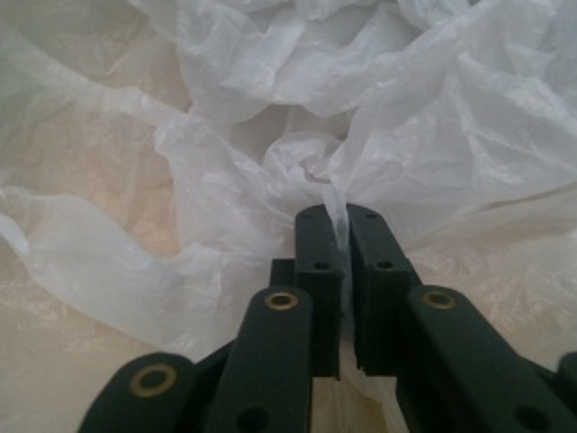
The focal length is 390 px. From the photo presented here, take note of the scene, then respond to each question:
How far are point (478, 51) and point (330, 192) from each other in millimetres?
81

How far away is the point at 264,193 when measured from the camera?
5.26 inches

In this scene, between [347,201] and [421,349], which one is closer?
[421,349]

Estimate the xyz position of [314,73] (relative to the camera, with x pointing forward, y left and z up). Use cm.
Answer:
(14.6, -1.0, 5.4)

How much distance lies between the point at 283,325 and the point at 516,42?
0.478 feet

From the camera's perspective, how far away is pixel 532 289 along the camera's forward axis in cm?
12.3

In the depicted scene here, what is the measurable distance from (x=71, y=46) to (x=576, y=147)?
199 millimetres

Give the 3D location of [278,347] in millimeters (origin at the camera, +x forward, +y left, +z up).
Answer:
(61, 2, -20)

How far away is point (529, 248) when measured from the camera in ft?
0.432

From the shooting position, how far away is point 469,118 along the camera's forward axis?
0.445ft

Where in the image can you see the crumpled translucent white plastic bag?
[183, 163]

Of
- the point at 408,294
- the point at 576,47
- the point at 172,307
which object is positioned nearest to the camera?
the point at 408,294

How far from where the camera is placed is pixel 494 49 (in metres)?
0.144

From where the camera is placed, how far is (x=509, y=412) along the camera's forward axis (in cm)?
4.8

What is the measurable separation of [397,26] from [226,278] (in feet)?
0.402

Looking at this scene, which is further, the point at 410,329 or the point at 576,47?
the point at 576,47

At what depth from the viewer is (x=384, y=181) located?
0.423ft

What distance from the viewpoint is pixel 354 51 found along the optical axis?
0.500 ft
